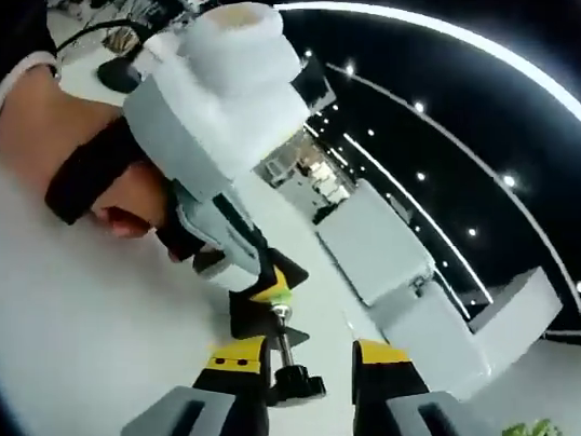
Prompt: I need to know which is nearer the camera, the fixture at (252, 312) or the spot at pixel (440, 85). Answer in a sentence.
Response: It looks like the fixture at (252, 312) is nearer.

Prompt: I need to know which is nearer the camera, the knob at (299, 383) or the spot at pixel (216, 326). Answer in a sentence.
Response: It looks like the knob at (299, 383) is nearer.

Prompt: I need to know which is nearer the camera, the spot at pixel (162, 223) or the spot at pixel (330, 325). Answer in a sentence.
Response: It looks like the spot at pixel (162, 223) is nearer.

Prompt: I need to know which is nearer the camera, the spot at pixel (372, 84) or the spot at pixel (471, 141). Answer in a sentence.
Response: It looks like the spot at pixel (471, 141) is nearer.

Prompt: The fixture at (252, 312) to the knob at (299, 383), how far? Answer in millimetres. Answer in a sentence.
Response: My estimate is 66 mm.

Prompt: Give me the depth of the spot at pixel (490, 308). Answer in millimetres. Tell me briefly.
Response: Roughly 1955 mm.

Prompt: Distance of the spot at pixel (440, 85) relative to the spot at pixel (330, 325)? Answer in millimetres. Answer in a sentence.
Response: It comes to 3143 mm.

